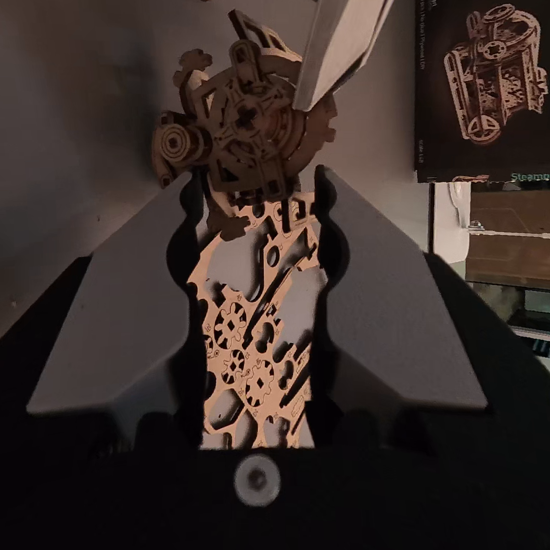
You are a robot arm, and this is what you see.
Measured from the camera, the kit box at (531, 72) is 31.4cm away.
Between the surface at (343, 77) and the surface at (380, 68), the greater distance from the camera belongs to the surface at (380, 68).
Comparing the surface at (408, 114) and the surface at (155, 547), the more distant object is the surface at (408, 114).
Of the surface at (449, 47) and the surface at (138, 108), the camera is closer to the surface at (138, 108).
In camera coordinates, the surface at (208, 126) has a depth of 12.9cm.
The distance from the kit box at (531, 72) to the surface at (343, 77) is 30.2cm.
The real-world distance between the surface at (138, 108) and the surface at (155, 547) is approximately 14.2cm.
